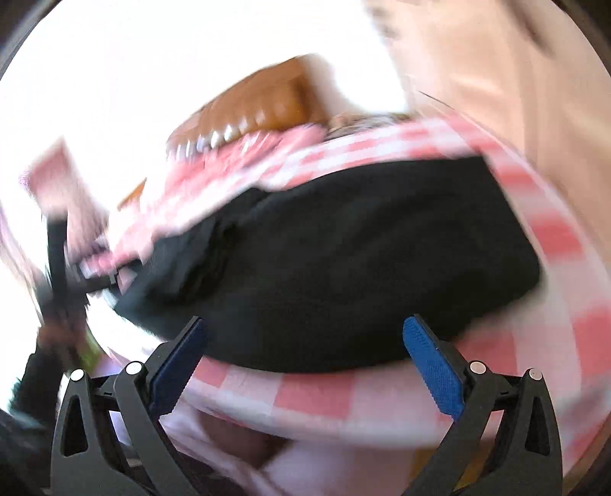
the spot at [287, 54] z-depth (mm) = 1299
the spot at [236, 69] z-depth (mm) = 1439
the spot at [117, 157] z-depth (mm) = 2356
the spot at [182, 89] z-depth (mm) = 1613
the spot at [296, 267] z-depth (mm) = 212
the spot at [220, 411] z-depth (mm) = 150
